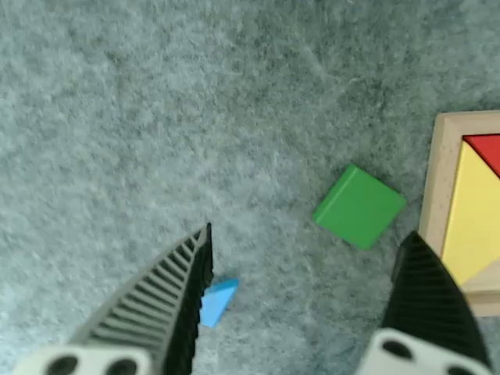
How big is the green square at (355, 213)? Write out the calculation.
Physical size ≈ 3.4 cm
Edges: (338, 237), (379, 180)
Size in the image = √((379 - 338)² + (237 - 180)²) = 70 px
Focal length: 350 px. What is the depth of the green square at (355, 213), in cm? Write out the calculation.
Distance = focal length × physical size / size in the image = 350 × 3.4 / 70 = 17.0 cm
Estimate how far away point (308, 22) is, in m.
0.146
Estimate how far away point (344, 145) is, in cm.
16.6
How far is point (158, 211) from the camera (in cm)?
17.4
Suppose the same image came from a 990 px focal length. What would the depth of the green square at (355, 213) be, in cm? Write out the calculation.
Distance = focal length × physical size / size in the image = 990 × 3.4 / 70 = 48.1 cm
